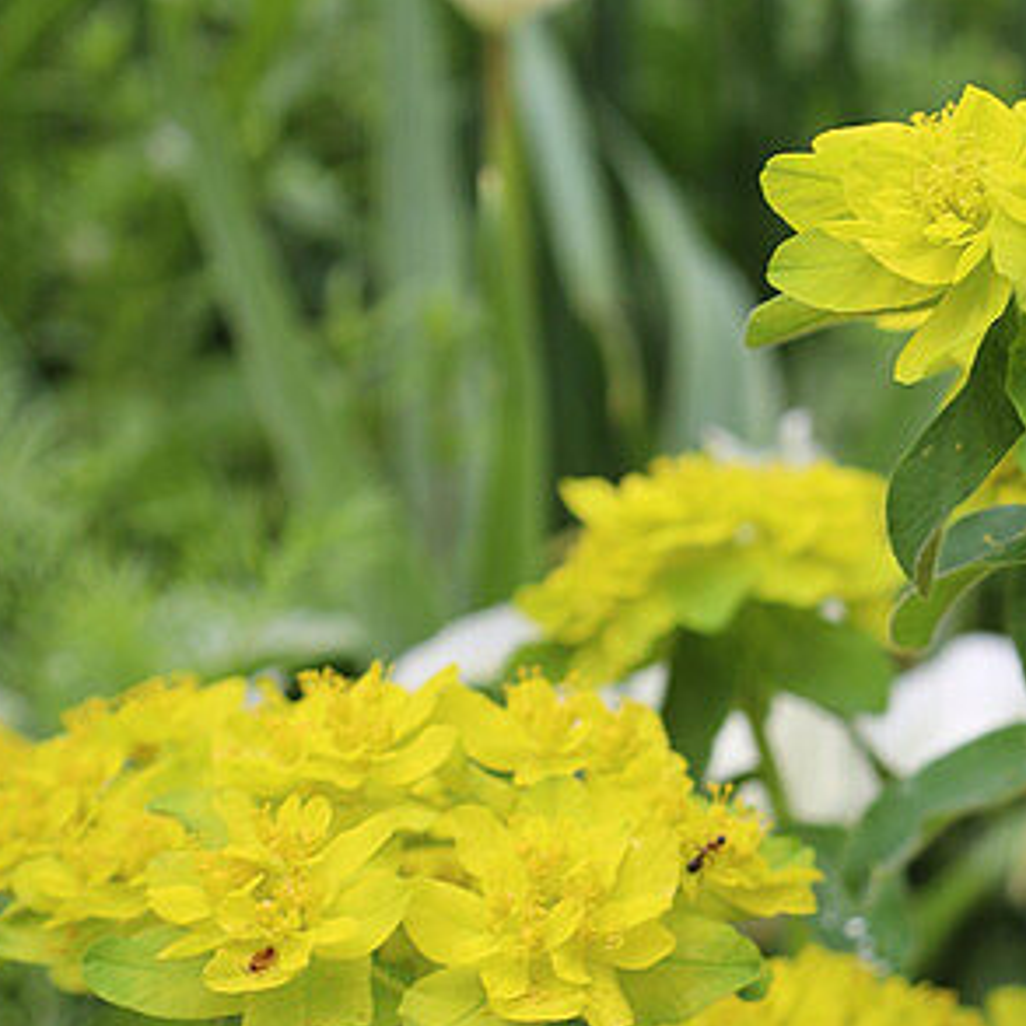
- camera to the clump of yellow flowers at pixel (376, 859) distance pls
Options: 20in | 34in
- 20in
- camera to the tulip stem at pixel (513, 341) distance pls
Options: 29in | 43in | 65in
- 29in
